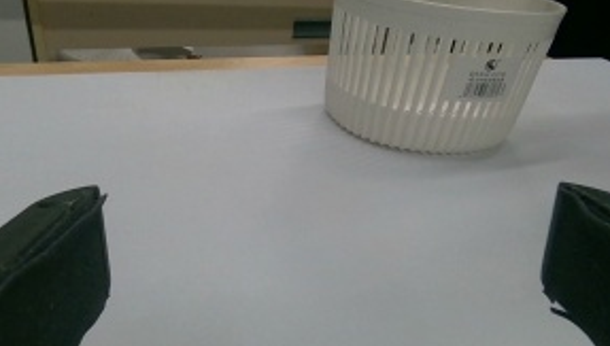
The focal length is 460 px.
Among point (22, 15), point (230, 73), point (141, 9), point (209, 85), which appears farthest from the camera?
point (141, 9)

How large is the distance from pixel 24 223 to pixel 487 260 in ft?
0.712

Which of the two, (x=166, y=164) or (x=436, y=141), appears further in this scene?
(x=436, y=141)

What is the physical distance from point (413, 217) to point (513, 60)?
0.123 m

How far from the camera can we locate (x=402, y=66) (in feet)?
0.973

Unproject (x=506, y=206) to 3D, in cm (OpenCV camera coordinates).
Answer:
(12.0, 2.0, 28.3)

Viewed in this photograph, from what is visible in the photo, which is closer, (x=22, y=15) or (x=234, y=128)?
(x=234, y=128)

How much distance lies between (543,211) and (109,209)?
0.248 meters

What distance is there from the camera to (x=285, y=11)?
5.049ft

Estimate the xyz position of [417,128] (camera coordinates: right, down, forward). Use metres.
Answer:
(0.075, -0.030, 0.314)

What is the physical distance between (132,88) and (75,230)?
324 millimetres

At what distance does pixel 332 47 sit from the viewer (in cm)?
33.6

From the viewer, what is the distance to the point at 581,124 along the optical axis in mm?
424

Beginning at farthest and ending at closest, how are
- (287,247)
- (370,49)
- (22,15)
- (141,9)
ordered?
(141,9), (22,15), (370,49), (287,247)

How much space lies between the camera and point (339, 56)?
0.327 m

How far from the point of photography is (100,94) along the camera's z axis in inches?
13.86

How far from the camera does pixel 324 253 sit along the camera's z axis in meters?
0.224

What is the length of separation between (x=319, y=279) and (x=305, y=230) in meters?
0.035

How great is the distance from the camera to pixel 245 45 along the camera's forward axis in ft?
5.065

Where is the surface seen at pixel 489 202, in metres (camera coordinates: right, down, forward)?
(0.111, 0.018, 0.286)

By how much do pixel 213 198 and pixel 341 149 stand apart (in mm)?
107

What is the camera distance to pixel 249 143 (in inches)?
12.33

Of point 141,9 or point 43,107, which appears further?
point 141,9
